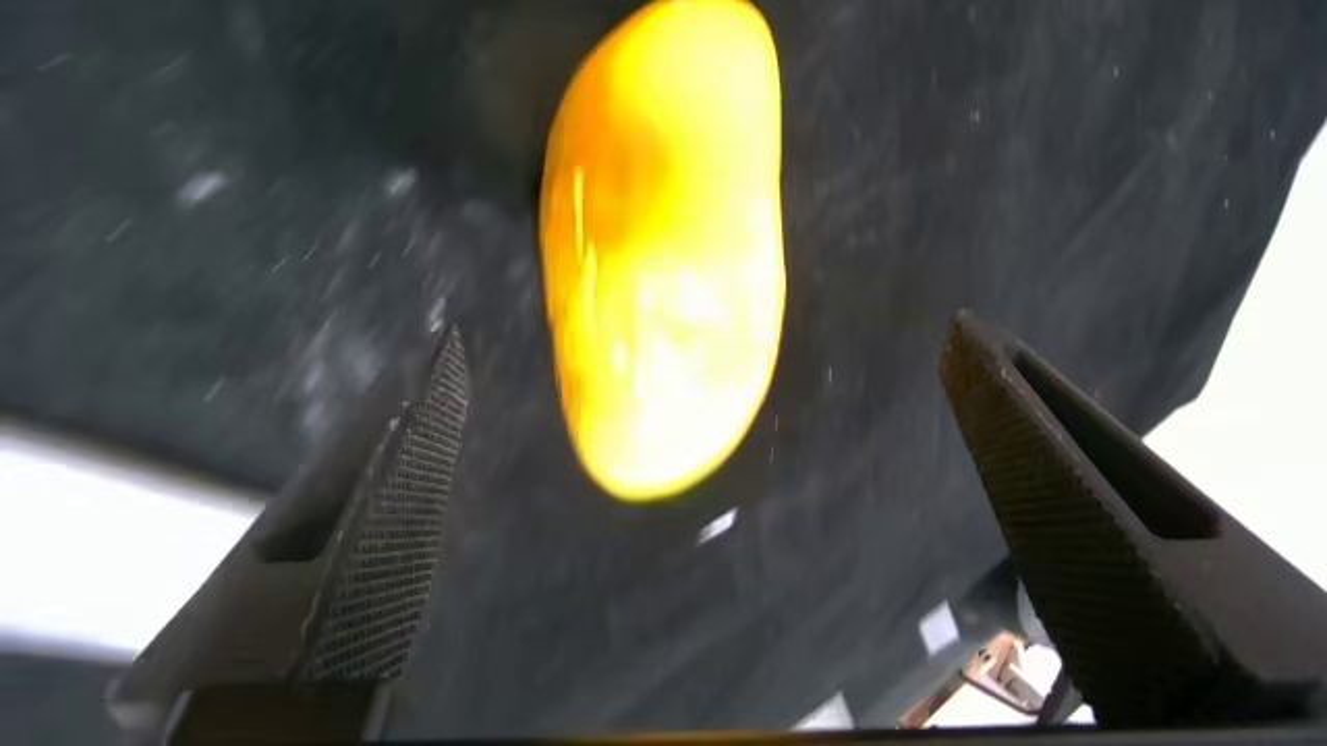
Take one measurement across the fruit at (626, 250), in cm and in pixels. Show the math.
True size ≈ 5.8 cm
Endpoints: (542, 253), (782, 247)
Size in the image = √((782 − 542)² + (253 − 247)²) = 240 px
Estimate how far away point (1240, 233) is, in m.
0.45
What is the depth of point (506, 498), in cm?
19.9
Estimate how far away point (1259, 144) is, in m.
0.40
